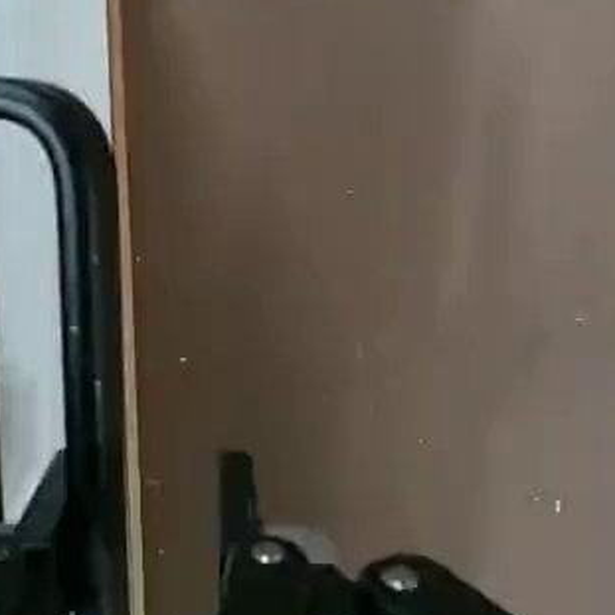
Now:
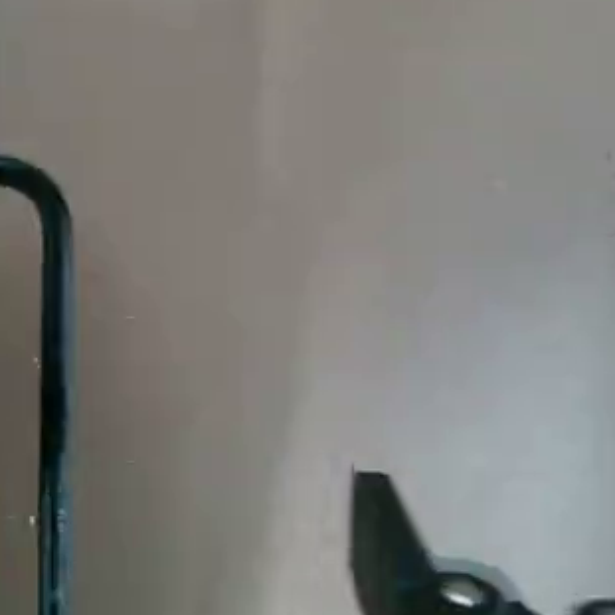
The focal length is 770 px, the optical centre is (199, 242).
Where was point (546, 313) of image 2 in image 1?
out of view
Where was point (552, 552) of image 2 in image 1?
out of view
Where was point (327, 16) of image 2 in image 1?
out of view
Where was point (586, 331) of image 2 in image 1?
out of view
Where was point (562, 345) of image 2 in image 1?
out of view
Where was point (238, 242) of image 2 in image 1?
out of view
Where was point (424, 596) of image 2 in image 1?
on the gripper
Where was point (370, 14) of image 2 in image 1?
out of view
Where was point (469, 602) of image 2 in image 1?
on the gripper
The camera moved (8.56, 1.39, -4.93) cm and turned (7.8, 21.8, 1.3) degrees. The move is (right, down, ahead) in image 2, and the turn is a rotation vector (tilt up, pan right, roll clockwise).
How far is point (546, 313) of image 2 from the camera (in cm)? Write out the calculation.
In image 1: out of view, so can't triangulate
Depth by eye ≈ 34.4 cm
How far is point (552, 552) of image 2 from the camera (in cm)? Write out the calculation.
In image 1: out of view, so can't triangulate
Depth by eye ≈ 34.9 cm
